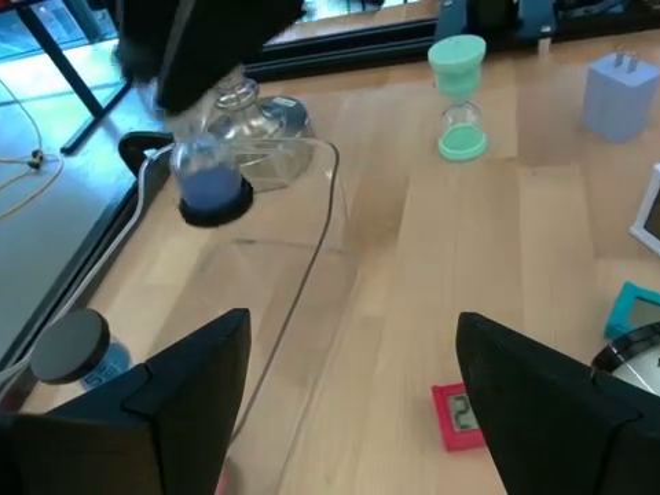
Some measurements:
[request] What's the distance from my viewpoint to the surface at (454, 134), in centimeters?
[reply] The surface at (454, 134) sits about 40.9 cm away.
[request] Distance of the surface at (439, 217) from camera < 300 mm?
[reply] Nope
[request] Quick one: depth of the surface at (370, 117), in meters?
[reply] Approximately 0.500 m.
